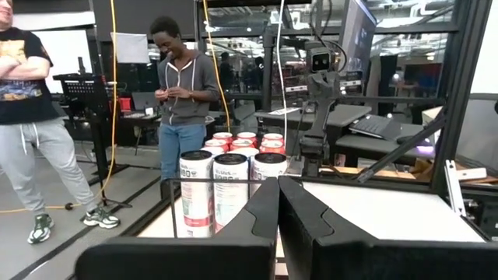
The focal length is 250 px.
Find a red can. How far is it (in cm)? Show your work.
Location: (270, 146)
Endpoints: (261, 145), (284, 148)
Apparent size = √((284 - 261)² + (148 - 145)²) = 23 px
Physical size ≈ 5.6 cm
Distance from the camera = focal length × physical size / apparent size = 250 × 5.6 / 23 = 60.9 cm
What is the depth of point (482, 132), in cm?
122.3
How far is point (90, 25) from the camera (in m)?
3.455
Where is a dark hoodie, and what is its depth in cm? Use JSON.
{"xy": [185, 111], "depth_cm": 194.5}
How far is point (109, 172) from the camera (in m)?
2.664
